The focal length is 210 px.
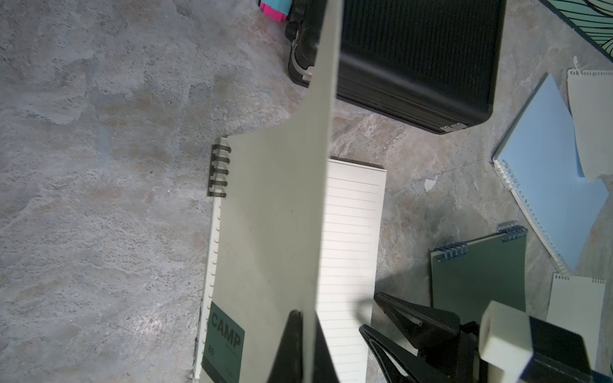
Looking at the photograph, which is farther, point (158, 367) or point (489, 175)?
point (489, 175)

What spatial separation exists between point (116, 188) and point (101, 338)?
11.5cm

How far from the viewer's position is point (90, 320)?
17.2 centimetres

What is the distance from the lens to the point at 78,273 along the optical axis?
169 mm

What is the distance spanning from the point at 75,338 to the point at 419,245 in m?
0.348

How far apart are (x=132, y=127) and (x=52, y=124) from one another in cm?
5.2

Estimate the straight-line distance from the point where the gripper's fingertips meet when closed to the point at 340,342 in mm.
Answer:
184

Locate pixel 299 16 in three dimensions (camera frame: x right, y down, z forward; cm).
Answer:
(-0.2, -13.1, 16.9)

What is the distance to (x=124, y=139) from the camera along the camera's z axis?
177mm

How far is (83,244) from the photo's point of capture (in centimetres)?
17.0

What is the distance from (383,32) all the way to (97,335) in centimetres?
33.0

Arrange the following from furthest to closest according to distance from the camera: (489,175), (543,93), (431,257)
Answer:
(543,93)
(489,175)
(431,257)

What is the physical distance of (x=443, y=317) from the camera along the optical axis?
0.719ft

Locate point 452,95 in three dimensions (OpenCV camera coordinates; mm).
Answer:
(141, -87, 201)

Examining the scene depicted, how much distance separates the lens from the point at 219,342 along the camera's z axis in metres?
0.185

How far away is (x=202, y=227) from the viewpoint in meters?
0.195

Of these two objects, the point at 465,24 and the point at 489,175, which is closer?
the point at 465,24

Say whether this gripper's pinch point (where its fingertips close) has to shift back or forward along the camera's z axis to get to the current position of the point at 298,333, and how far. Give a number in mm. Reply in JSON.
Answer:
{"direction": "back", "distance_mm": 17}

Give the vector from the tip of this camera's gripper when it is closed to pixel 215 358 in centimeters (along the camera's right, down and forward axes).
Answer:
(-7.6, 8.4, 9.2)

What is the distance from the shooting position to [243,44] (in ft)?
0.671

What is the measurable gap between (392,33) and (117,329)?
0.326 metres

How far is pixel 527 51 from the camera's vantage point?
12.89 inches

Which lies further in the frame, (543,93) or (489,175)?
(543,93)

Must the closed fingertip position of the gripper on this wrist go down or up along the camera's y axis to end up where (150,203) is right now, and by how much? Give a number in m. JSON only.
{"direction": "up", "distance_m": 0.044}

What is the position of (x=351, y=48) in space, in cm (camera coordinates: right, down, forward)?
(3.8, -10.7, 16.8)

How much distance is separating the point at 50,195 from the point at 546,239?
0.616 metres

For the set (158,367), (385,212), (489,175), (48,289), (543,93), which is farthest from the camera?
(543,93)
